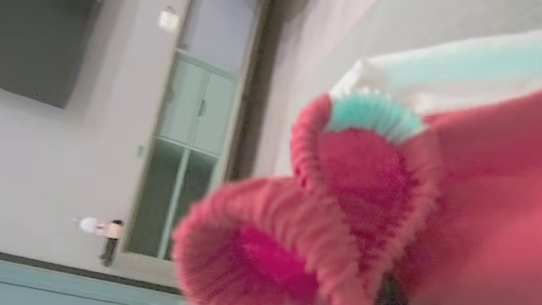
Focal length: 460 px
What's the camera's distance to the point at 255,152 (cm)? 245
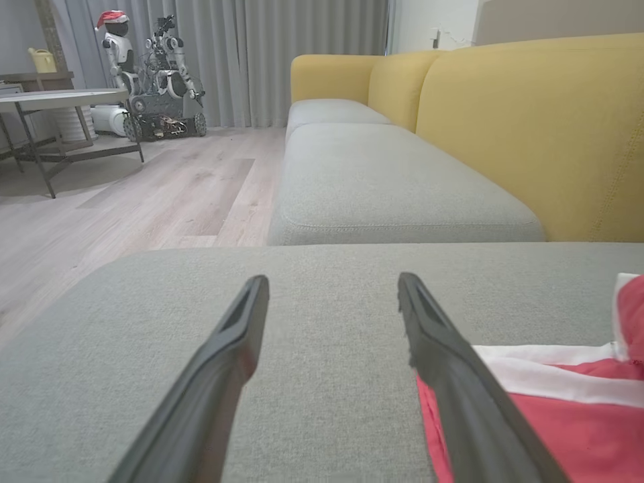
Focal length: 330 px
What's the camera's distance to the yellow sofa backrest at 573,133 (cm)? 62
